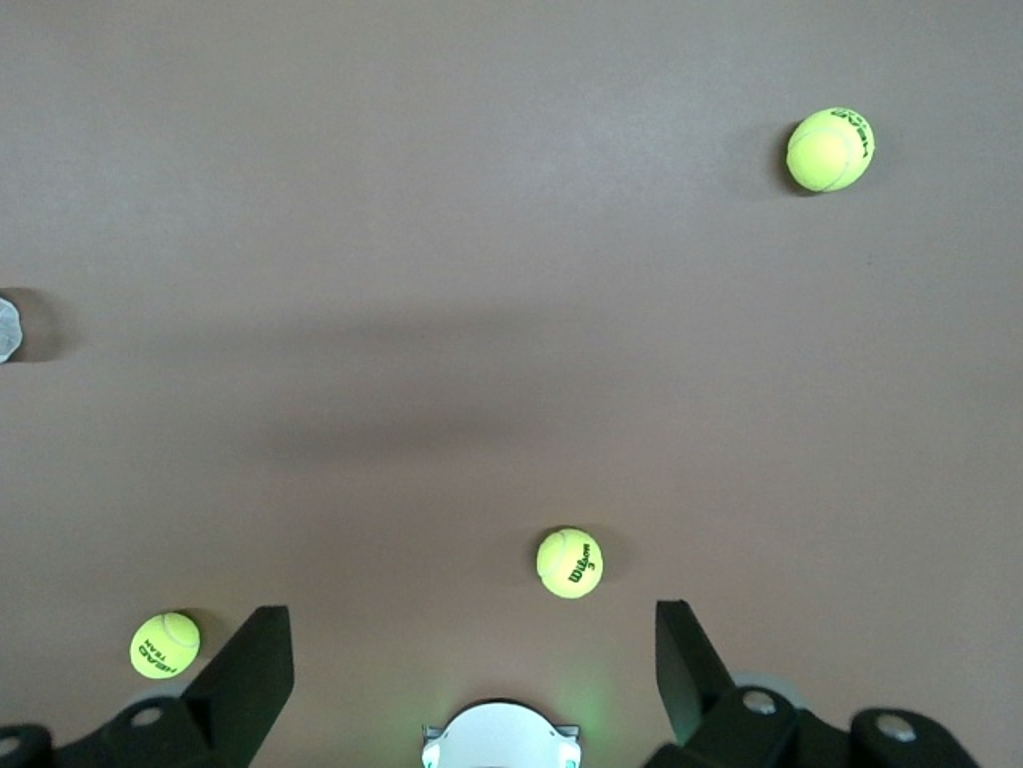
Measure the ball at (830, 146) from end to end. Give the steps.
True size ≈ 6.4 cm
Edge pixels: (830, 109), (830, 191)
Size in pixels = 191 − 109 = 82 px
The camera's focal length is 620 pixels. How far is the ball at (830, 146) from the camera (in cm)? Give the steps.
Depth = focal length × true size / size in pixels = 620 × 6.4 / 82 = 48.4 cm
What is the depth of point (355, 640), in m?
0.711
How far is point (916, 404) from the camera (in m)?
0.608
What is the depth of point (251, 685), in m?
0.129
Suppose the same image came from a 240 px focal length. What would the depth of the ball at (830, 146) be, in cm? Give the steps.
Depth = focal length × true size / size in pixels = 240 × 6.4 / 82 = 18.7 cm
